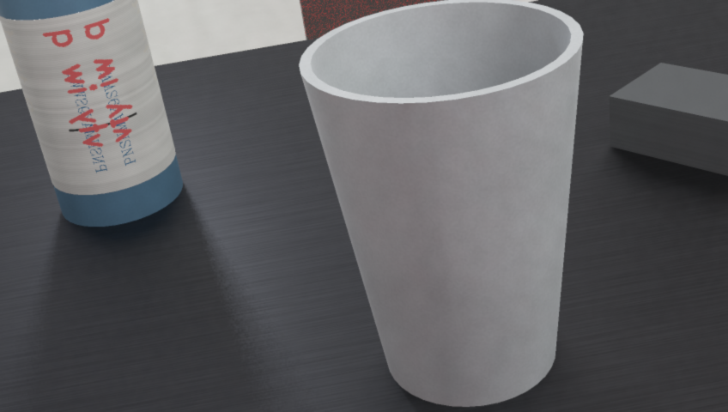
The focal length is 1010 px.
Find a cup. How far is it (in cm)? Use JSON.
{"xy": [454, 184], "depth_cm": 24.2}
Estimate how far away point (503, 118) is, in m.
0.234
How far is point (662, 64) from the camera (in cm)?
42.4
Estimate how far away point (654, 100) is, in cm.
39.4
